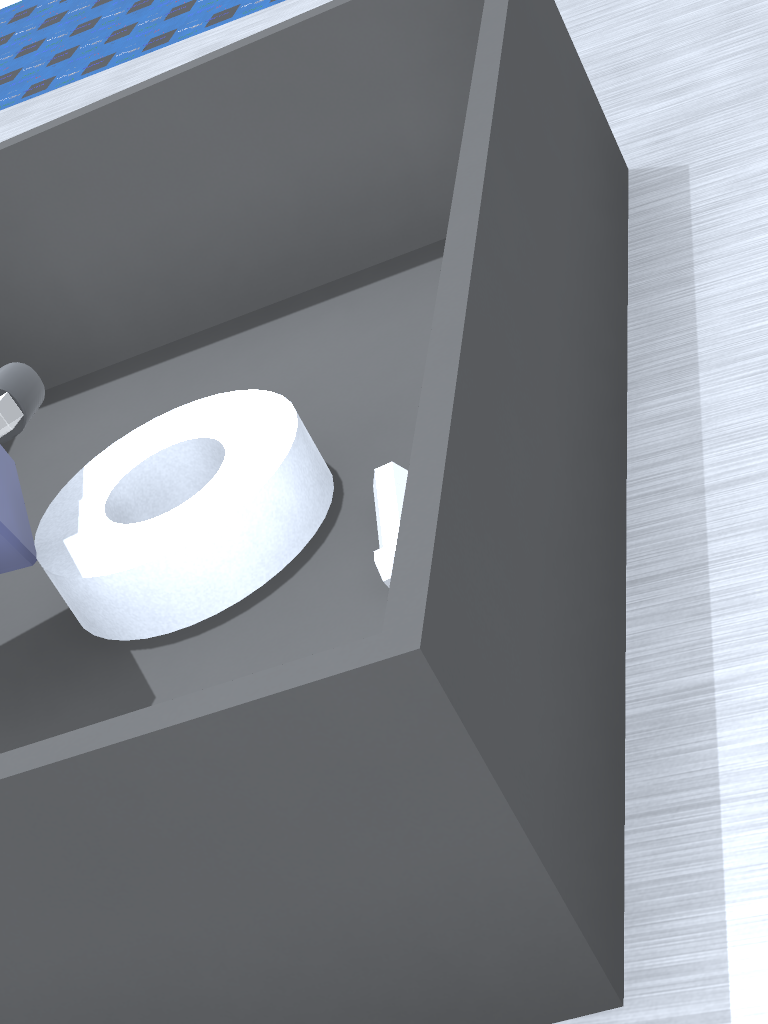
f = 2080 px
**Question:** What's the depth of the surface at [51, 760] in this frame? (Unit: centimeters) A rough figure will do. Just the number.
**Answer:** 30

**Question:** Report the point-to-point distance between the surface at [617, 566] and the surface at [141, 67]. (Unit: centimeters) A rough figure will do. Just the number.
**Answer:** 51

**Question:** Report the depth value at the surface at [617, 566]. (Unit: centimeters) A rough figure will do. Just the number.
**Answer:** 41

